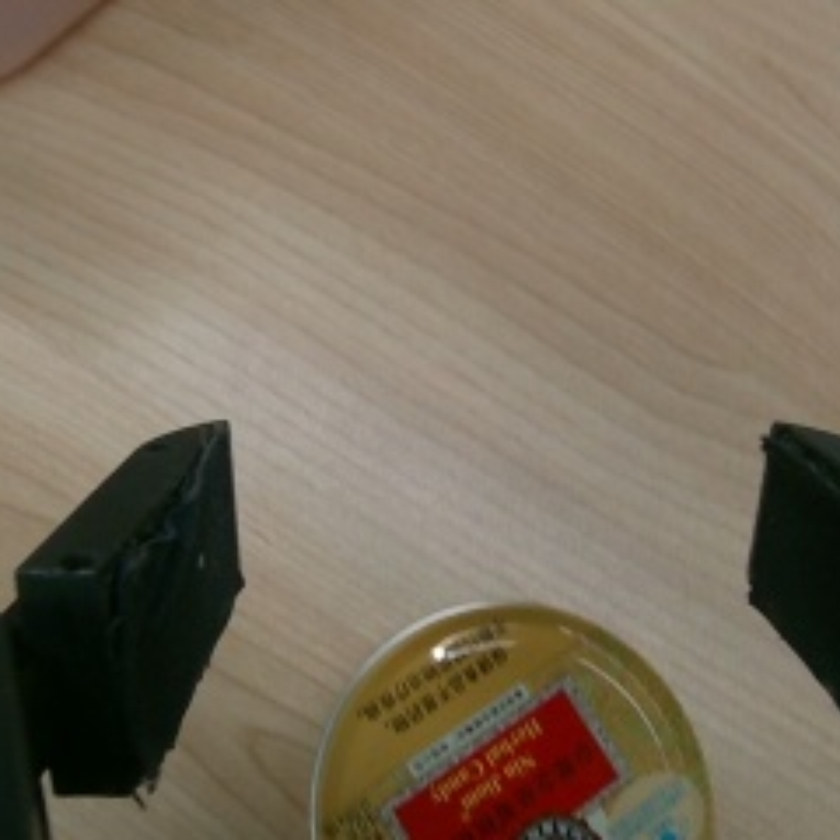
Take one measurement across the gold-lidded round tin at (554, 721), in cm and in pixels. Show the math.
Physical size: about 6.3 cm
Opposite edges: (334, 721), (687, 721)
Apparent size = 687 - 334 = 353 px
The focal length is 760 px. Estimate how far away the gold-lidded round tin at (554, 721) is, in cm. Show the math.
Depth = focal length * physical size / apparent size = 760 * 6.3 / 353 = 13.6 cm
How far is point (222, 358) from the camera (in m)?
0.17
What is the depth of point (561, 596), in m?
0.17
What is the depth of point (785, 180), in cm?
20.9
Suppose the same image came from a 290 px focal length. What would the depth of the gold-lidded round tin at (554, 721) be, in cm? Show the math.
Depth = focal length * physical size / apparent size = 290 * 6.3 / 353 = 5.2 cm
